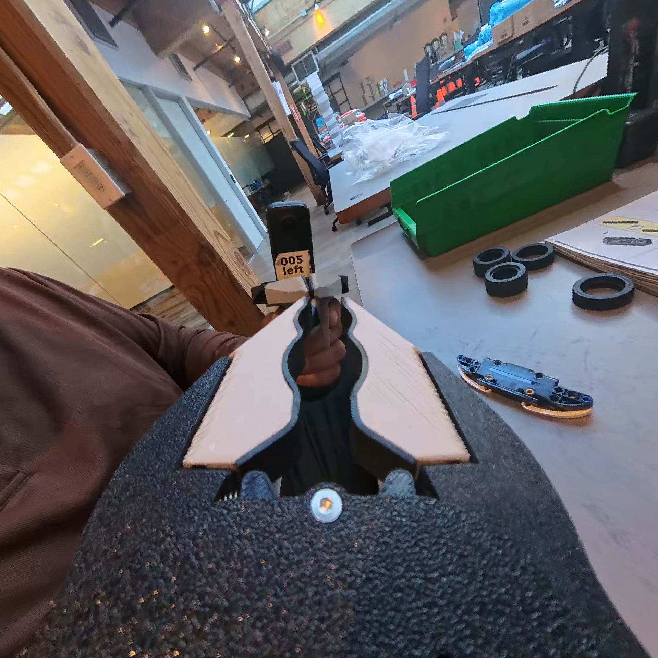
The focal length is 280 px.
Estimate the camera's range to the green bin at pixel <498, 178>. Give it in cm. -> I'd estimate 39 centimetres.
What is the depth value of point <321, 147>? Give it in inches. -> 187 inches, roughly.
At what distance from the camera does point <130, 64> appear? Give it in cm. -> Around 325 centimetres.
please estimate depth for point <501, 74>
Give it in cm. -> Somewhere near 311 centimetres.
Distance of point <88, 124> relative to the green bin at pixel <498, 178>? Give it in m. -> Somewhere around 0.85 metres.
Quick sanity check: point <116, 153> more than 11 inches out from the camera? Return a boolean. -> True
